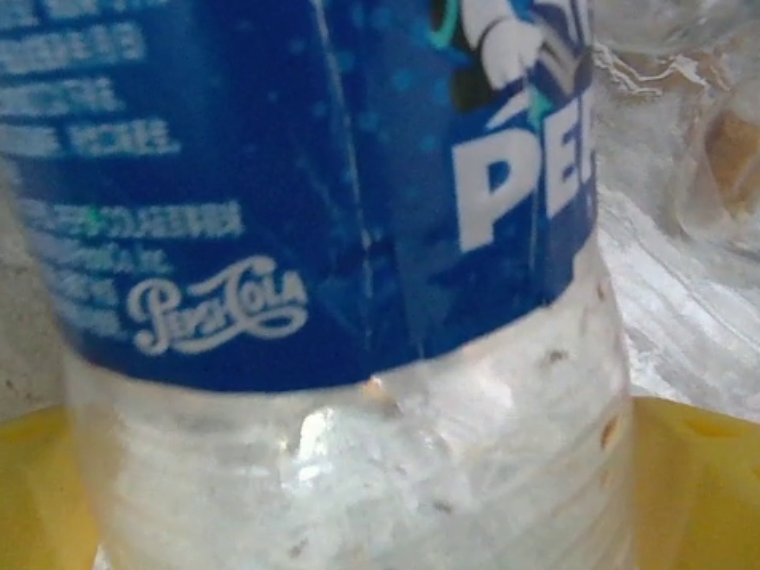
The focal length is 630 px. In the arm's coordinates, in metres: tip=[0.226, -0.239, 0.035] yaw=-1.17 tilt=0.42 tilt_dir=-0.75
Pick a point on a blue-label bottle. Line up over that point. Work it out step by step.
Blue-label bottle: pixel (342, 136)
Going straight down, the gripper lands at: (358, 436)
Error right in the picture ~ -0.010 m
Error up in the picture ~ 0.049 m
Picture right, in the arm's axes = (cos(yaw), sin(yaw)) = (cos(-1.17), sin(-1.17)) = (0.390, -0.921)
Picture up, in the arm's axes = (-sin(yaw), cos(yaw)) = (0.921, 0.390)
Move = error right * picture right + error up * picture up = -0.010 * (0.390, -0.921) + 0.049 * (0.921, 0.390) = (0.041, 0.028) m
Goal = tip + move = (0.226, -0.239) + (0.041, 0.028) = (0.267, -0.211) m
Distance to move = sqrt(0.041**2 + 0.028**2) = 0.050 m
Lined up before moving (within 0.02 m)? 0.050 >= 0.02, so no
